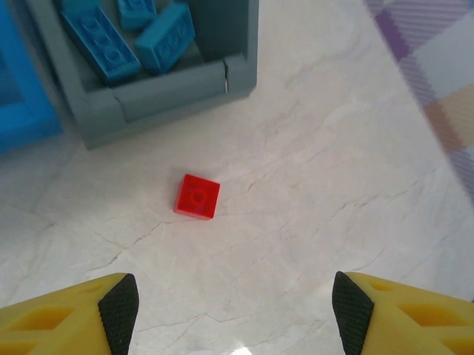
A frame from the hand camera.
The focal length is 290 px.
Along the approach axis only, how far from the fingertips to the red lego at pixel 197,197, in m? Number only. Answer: 0.144
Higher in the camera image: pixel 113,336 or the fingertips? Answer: the fingertips
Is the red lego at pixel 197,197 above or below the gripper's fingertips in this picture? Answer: above
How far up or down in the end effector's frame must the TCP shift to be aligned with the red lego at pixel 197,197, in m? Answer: down 0.049
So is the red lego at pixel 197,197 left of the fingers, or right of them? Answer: left
